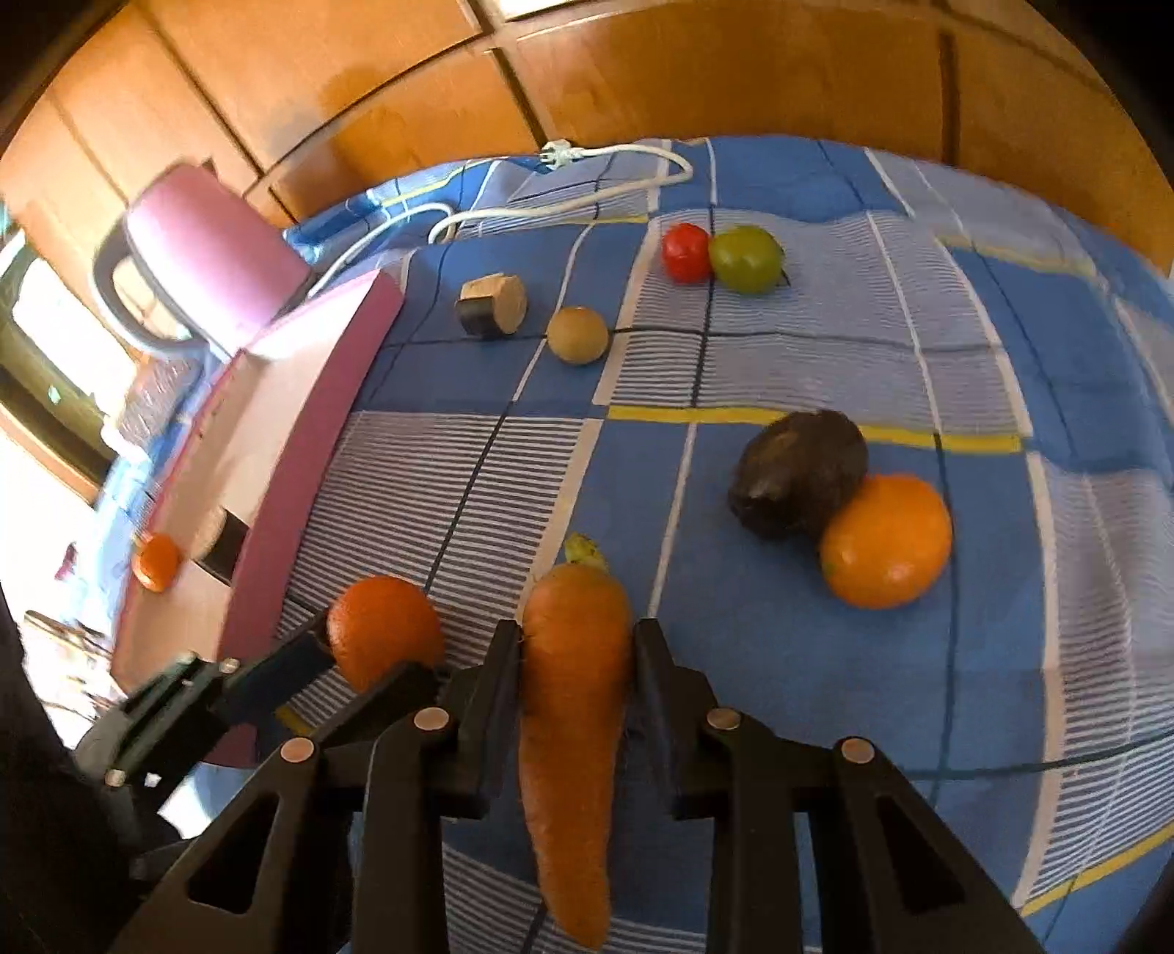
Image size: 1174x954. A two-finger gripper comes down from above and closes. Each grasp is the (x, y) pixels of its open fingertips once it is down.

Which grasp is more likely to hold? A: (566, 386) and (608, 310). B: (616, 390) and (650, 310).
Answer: A

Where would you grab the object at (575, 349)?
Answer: [[539, 332], [628, 360]]

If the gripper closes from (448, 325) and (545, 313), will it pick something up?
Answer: Yes

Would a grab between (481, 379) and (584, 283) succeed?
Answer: No

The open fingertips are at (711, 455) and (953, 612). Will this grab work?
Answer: Yes

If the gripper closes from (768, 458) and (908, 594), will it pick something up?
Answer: No

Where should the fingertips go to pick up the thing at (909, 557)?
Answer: [[783, 603], [877, 454]]

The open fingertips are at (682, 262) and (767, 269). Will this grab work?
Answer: No

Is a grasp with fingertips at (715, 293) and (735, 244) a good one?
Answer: Yes

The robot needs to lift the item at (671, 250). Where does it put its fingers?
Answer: [[638, 263], [814, 273]]

